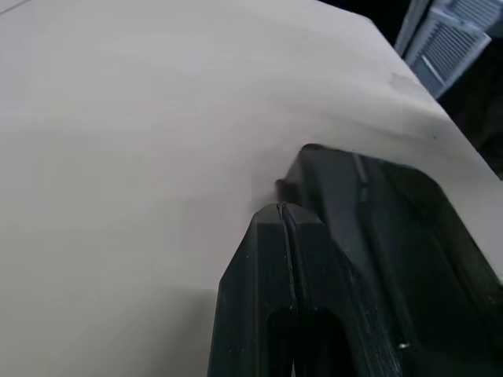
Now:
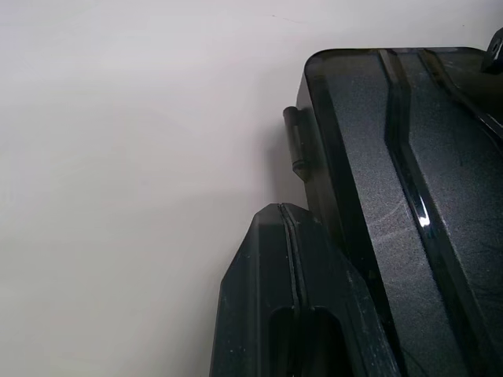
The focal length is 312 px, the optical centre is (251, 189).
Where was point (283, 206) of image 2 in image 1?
on the gripper
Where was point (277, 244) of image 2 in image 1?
on the gripper
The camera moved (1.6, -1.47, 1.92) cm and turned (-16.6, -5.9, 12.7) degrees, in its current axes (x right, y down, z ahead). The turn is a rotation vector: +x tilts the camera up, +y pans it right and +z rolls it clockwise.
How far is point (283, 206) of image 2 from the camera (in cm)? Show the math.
Match in image 1: it moves with the camera, so can't triangulate
Estimated depth ≈ 8.8 cm
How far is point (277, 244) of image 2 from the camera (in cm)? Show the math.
Match in image 1: it moves with the camera, so can't triangulate
Estimated depth ≈ 6.9 cm
